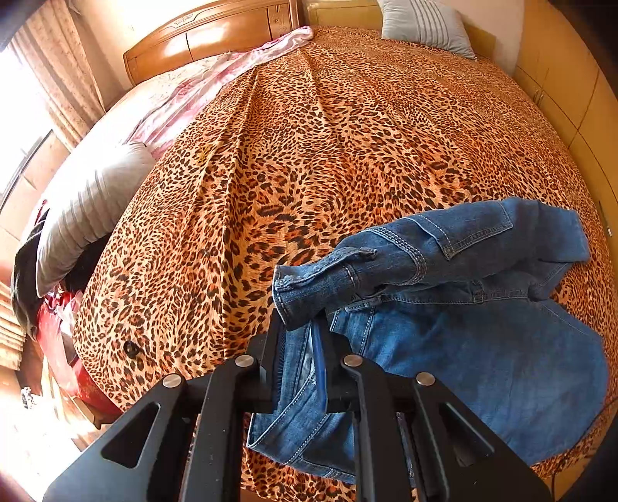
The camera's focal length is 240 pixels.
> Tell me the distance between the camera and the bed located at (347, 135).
36.8 cm
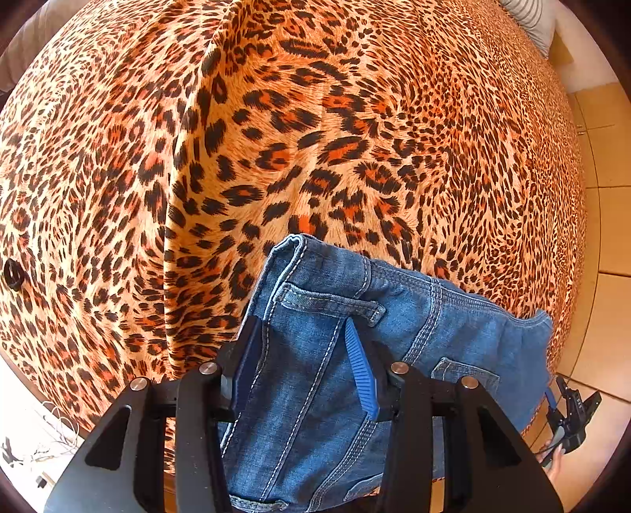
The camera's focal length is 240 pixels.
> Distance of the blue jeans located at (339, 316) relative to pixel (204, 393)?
6.6 cm
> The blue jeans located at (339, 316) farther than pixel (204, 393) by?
4.5 cm
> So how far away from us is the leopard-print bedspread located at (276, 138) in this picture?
12.6 cm
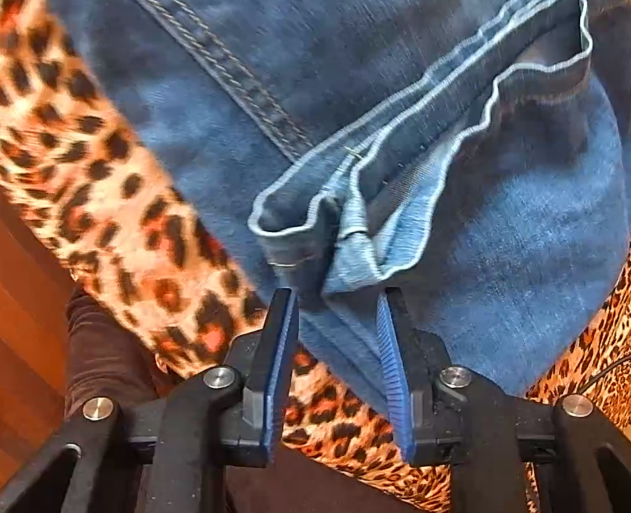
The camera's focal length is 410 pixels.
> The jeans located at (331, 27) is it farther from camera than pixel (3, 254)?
no
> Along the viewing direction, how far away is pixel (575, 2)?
12.9 cm
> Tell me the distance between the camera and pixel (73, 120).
11.5 cm
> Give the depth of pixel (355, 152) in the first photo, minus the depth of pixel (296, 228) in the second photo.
21.3 cm
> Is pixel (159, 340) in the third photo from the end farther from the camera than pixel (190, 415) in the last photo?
yes
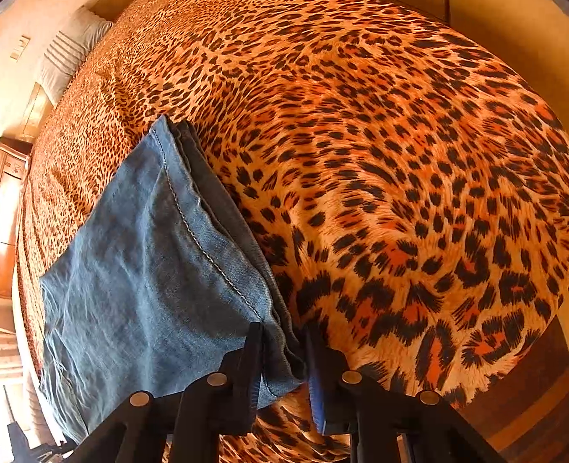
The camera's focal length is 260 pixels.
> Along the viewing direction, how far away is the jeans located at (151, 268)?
14.4 cm
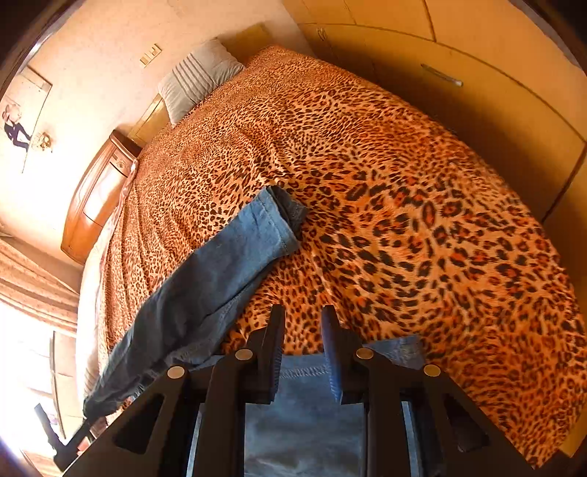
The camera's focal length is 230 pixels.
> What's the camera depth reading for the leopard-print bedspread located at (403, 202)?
23.7 cm
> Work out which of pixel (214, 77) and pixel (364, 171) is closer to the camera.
pixel (364, 171)
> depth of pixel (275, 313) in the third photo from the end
10.6 cm
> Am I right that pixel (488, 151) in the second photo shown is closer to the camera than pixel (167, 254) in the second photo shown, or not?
no
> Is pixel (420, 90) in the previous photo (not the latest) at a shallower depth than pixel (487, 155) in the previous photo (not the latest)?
no
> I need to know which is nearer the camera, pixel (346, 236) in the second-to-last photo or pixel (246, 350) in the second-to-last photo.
pixel (246, 350) in the second-to-last photo
